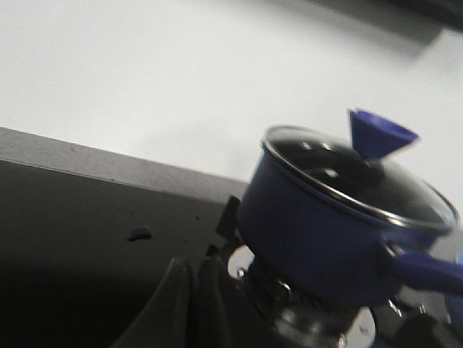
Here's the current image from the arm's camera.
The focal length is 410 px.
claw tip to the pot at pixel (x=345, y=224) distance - 0.20 metres
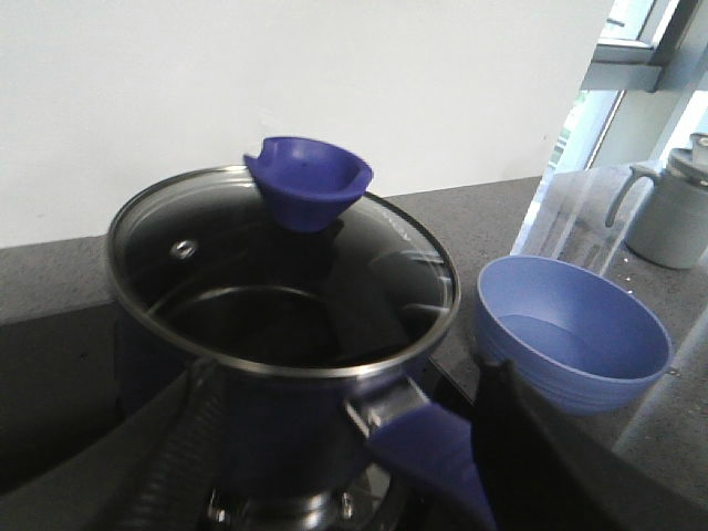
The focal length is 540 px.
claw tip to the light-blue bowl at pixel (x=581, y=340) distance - 0.42 metres
